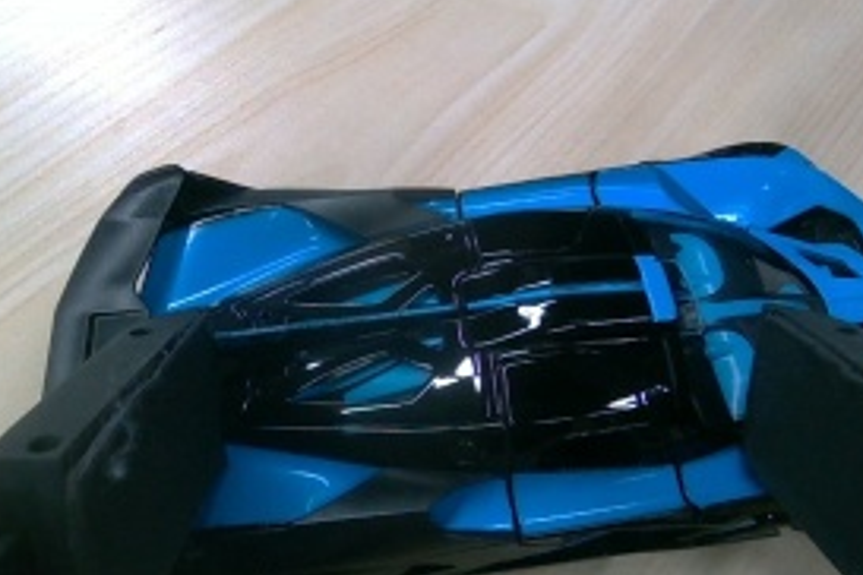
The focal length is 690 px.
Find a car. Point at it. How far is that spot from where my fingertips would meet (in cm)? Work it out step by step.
Where the fingertips would meet: at (476, 349), depth ≈ 11.4 cm
Car: at (485, 342), depth ≈ 10.1 cm
Forward = object depth - fingertip depth = 10.1 - 11.4 = -1.3 cm
Right of the fingertips ≈ 0.0 cm
Down from the fingertips ≈ -0.2 cm
Straight-line distance = sqrt(forward^2 + right^2 + down^2) = sqrt((-1.3)^2 + 0.0^2 + (-0.2)^2) = 1.3 cm
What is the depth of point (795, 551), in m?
0.117
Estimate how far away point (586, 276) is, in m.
0.104
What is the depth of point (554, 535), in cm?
9.9
